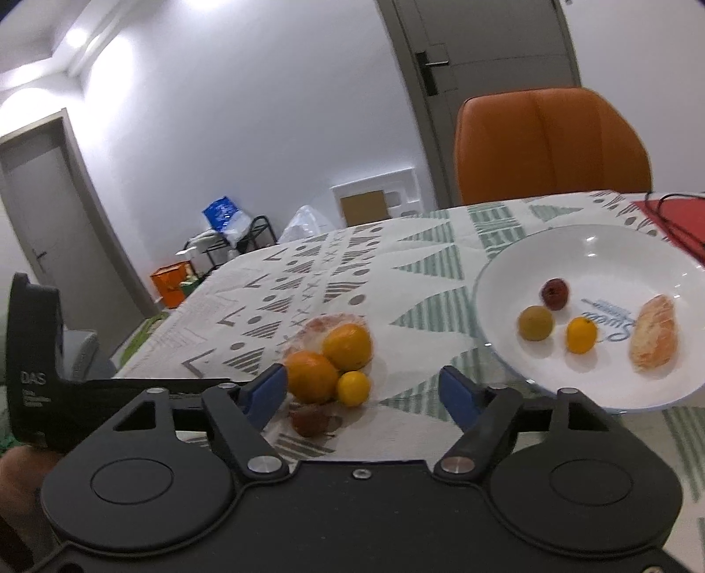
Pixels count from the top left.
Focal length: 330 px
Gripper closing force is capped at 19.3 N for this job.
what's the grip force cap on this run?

19.3 N

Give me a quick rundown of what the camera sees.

A black gripper is held over a table with a patterned white and green cloth. A cluster of round fruit sits on the cloth, and a white plate on the right holds a few more pieces. Behind the table are a brown chair, white walls and grey doors.

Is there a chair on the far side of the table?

Yes, a brown chair is pushed up behind the table.

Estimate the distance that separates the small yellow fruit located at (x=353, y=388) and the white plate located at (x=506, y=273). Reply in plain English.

Close to 152 mm.

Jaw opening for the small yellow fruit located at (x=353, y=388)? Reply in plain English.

I'd estimate 24 mm.

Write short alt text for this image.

A black gripper faces a cluster of fruit on a patterned tablecloth, next to a white plate holding more fruit.

